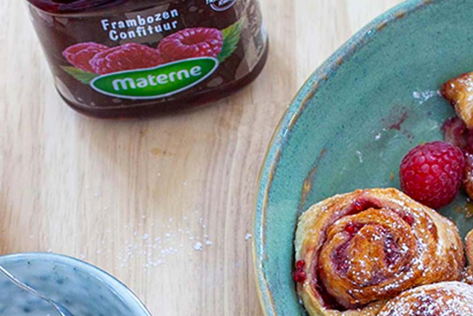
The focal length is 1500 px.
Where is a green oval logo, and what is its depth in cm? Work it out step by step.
Pixel: (157, 79)
Edges: (95, 90), (219, 64)
Size in pixels = sqrt((219 - 95)**2 + (90 - 64)**2) = 127 px
True size ~ 4.1 cm
Distance = focal length * true size / size in pixels = 1500 * 4.1 / 127 = 48.4 cm
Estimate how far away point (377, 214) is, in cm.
45.2
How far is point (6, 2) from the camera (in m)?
0.530
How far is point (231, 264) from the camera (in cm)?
48.6
